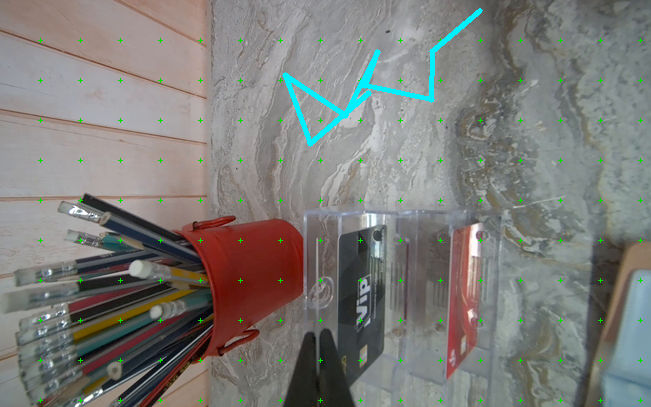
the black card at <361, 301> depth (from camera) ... 14.1 centimetres
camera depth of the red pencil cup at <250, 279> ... 18.2 centimetres
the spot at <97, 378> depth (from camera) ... 12.8 centimetres
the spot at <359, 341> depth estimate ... 14.2 centimetres
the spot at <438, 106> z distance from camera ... 18.6 centimetres
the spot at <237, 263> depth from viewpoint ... 17.7 centimetres
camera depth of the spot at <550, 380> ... 15.9 centimetres
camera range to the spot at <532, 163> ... 16.0 centimetres
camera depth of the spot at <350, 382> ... 13.5 centimetres
